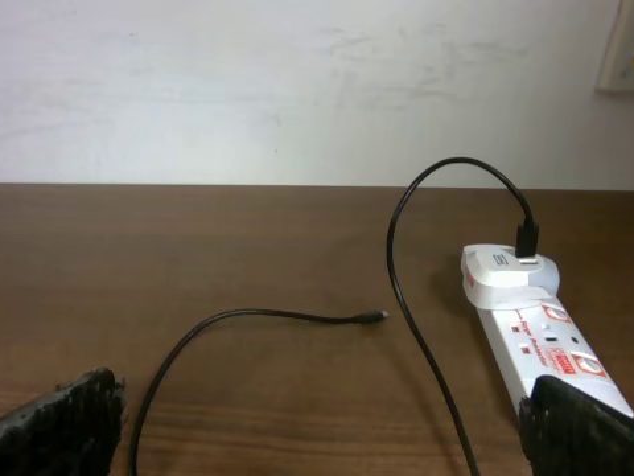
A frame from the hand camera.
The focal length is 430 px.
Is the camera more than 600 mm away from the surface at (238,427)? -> no
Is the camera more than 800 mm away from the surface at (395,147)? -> no
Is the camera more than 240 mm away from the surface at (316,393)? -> yes
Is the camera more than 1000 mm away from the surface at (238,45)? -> no
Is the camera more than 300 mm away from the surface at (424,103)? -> yes
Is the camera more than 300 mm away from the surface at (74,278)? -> yes
